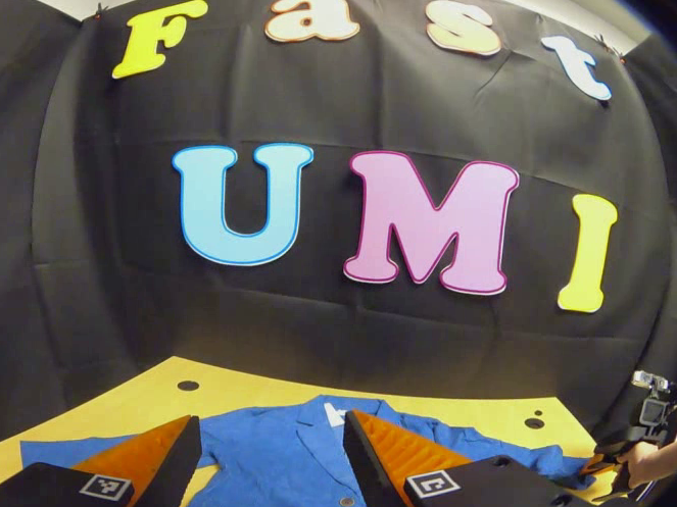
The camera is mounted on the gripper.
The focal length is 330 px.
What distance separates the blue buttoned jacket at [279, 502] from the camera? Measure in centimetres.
30.1

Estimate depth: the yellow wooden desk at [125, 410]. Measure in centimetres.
44.4

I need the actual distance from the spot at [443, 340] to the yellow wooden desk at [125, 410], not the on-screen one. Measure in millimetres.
672

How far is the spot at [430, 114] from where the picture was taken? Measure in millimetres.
585

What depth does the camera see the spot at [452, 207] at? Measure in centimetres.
61.3

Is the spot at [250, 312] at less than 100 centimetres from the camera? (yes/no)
Yes

